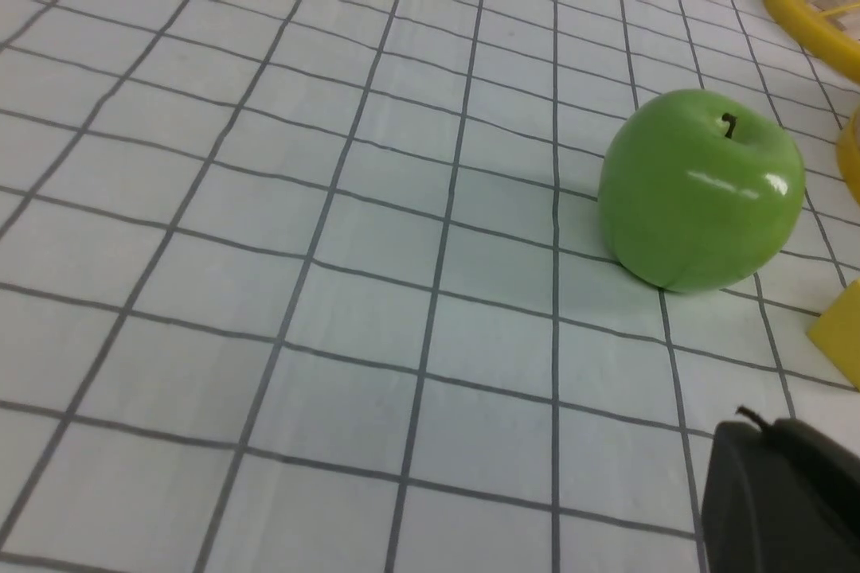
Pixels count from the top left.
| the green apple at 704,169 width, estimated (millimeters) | 77 |
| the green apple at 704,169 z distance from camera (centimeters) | 26.3 |
